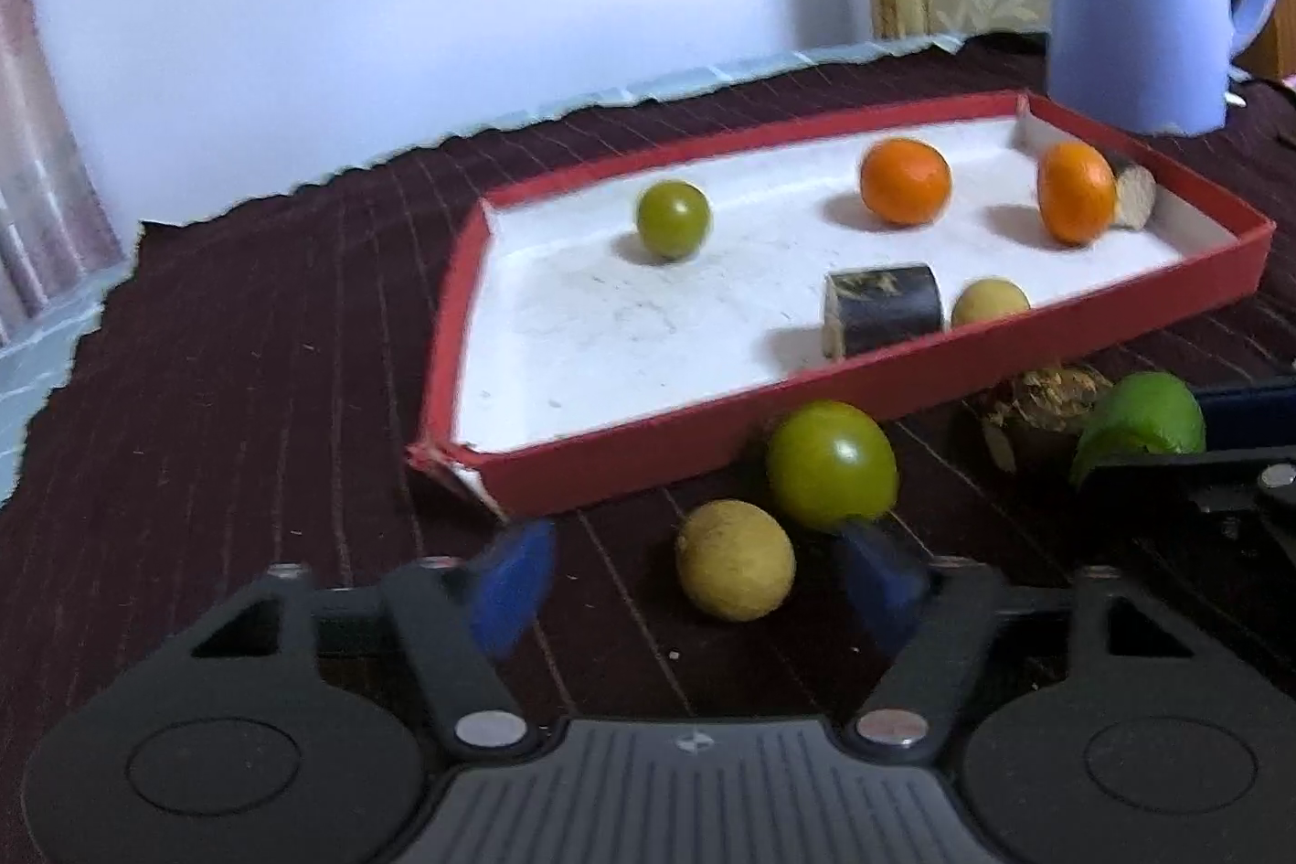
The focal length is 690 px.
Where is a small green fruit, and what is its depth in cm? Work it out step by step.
Pixel: (672, 220)
Edge pixels: (674, 179), (674, 261)
Apparent size = 261 - 179 = 82 px
True size ≈ 3.6 cm
Distance = focal length × true size / apparent size = 690 × 3.6 / 82 = 30.3 cm
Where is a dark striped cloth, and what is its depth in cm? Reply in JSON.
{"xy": [243, 349], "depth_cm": 30.6}
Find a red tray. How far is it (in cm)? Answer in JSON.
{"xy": [883, 386], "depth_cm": 18.1}
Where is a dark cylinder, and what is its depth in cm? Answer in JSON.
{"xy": [878, 308], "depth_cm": 19.5}
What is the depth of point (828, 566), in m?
0.162
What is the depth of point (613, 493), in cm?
18.2
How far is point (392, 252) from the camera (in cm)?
36.8
